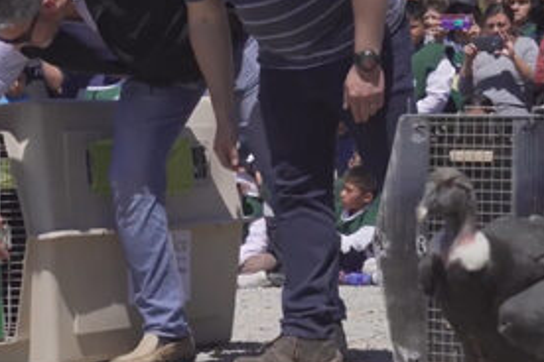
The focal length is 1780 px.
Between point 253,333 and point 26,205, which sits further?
point 253,333

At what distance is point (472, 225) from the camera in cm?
482

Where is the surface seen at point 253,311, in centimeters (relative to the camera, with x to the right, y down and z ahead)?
(-10, 68, 919)

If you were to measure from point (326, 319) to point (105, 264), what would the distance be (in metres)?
1.07

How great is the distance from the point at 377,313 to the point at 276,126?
7.93 ft

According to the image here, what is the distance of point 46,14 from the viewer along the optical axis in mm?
6622

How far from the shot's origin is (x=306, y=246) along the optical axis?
6521mm

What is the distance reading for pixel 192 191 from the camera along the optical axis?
24.8 ft

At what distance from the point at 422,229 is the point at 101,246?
186cm

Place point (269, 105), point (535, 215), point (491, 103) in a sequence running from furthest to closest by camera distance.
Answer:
1. point (491, 103)
2. point (269, 105)
3. point (535, 215)

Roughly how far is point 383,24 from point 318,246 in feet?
2.93

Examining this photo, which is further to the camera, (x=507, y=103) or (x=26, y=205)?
(x=507, y=103)

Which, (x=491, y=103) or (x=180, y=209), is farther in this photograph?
(x=491, y=103)

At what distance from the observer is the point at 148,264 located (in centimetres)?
692

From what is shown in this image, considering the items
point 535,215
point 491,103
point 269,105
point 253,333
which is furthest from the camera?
point 491,103

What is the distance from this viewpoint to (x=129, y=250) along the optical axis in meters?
6.95

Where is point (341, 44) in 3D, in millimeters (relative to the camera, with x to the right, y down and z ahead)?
(250, -490, 6398)

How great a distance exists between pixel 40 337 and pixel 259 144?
3.78 feet

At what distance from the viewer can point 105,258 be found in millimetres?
7141

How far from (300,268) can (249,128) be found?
863mm

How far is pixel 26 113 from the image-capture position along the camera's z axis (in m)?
6.86

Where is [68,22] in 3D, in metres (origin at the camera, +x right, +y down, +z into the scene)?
(-0.79, -0.61, 6.88)

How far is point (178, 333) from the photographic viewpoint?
22.8ft
